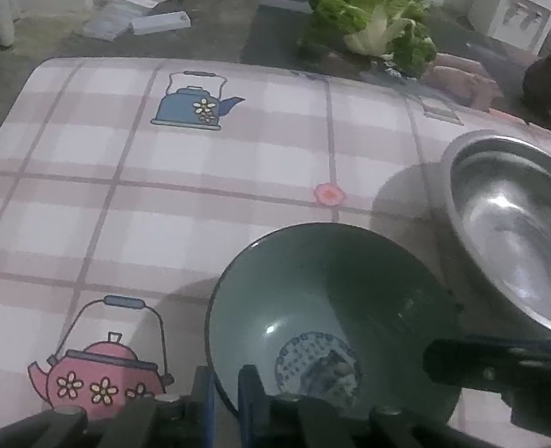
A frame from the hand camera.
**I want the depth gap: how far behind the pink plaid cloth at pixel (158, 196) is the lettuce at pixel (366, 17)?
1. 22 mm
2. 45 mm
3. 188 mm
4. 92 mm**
3.

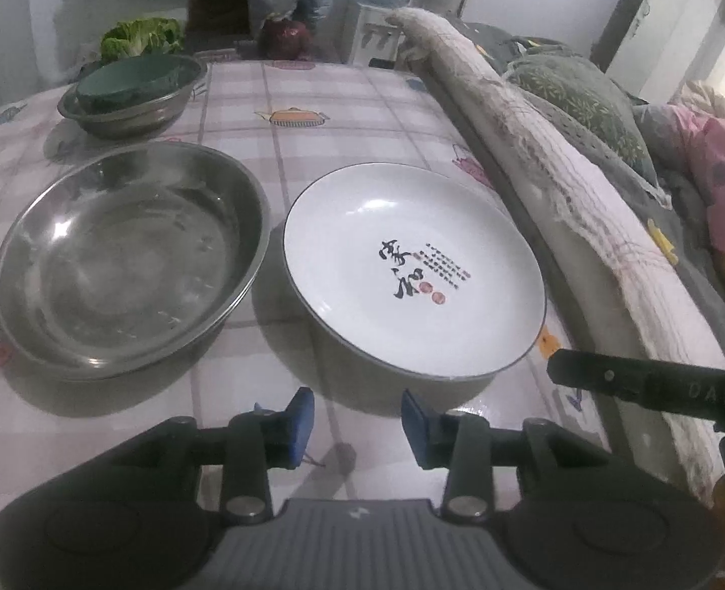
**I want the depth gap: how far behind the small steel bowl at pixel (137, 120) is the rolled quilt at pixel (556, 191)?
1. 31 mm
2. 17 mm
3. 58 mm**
3.

